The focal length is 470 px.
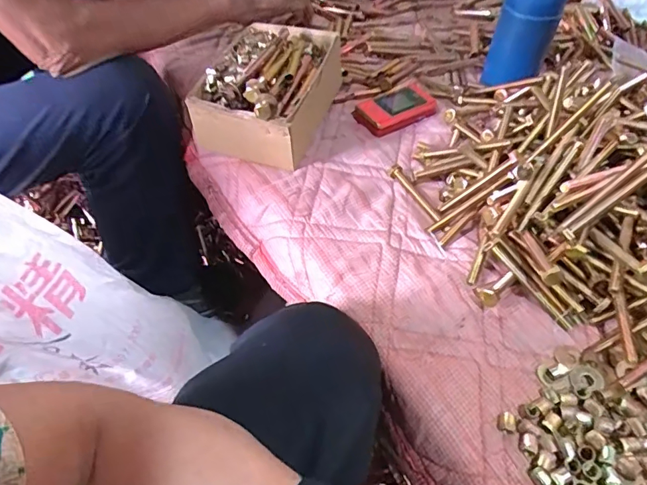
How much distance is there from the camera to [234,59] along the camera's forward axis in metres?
0.569

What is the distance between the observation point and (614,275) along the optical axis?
40.8 cm

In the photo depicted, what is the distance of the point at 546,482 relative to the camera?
1.104 feet

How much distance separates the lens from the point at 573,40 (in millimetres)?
758

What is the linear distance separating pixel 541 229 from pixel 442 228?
0.096 meters

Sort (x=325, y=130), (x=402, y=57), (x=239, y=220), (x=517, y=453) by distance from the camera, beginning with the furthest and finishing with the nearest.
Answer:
(x=402, y=57) → (x=325, y=130) → (x=239, y=220) → (x=517, y=453)

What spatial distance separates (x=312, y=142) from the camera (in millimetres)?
582

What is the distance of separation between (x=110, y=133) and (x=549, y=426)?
23.15 inches

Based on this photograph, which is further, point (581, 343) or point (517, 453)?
point (581, 343)

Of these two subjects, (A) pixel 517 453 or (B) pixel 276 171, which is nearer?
(A) pixel 517 453

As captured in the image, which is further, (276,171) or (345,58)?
(345,58)

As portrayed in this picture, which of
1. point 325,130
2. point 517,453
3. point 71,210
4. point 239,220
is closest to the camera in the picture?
point 517,453

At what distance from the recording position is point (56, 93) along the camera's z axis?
0.581 meters

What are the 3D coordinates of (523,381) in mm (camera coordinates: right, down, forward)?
(167, 116, 392)

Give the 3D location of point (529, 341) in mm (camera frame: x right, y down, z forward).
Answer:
(182, 87, 414)

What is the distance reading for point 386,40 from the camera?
745 millimetres

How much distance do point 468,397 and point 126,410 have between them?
0.256m

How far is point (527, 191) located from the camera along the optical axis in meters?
0.455

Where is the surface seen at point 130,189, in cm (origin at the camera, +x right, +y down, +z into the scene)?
(-27.8, -7.7, 67.8)

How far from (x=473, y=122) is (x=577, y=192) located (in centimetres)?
23.0

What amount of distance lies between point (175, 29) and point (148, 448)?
646 millimetres

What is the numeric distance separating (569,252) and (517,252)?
4.6 centimetres

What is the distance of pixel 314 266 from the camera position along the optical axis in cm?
46.5
